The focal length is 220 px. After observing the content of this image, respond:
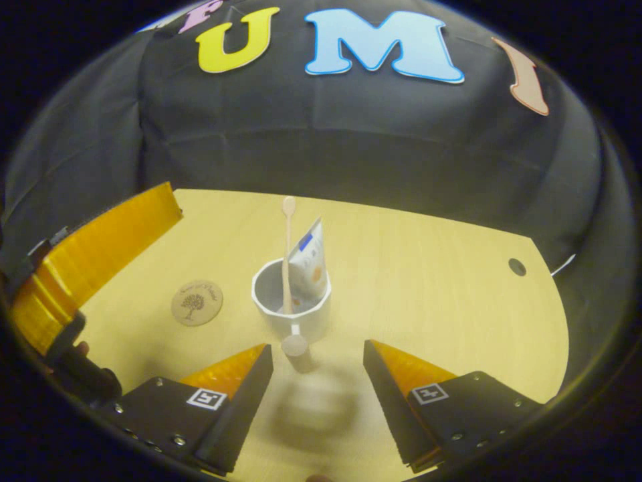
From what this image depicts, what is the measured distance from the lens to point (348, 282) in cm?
32.7

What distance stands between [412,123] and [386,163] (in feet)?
0.44

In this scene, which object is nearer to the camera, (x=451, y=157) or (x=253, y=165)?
(x=451, y=157)

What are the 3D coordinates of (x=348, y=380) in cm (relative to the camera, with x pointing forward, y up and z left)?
(20.4, -18.8, -3.4)

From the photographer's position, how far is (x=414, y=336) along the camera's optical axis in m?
0.25

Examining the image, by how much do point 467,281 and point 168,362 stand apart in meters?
0.51

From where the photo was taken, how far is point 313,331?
8.61 inches

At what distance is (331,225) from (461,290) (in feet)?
0.96

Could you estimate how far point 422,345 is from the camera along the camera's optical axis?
0.23 meters

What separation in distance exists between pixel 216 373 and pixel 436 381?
0.386 feet

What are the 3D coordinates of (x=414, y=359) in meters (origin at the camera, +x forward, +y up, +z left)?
(0.105, -0.082, -0.058)

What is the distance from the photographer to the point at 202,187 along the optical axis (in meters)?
0.68

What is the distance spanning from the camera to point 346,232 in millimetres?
426

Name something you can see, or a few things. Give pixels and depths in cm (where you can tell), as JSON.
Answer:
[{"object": "wooden desktop", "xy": [435, 281], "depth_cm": 32.2}, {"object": "toothpaste tube", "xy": [309, 258]}, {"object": "white cup", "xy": [291, 304]}, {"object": "round brown coaster", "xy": [196, 302], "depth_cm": 28.0}]

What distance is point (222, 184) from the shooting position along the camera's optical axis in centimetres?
65.4

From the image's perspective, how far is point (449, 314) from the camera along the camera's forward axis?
10.55 inches

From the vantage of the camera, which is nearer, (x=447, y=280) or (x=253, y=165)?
(x=447, y=280)

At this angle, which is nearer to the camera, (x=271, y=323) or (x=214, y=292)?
(x=271, y=323)
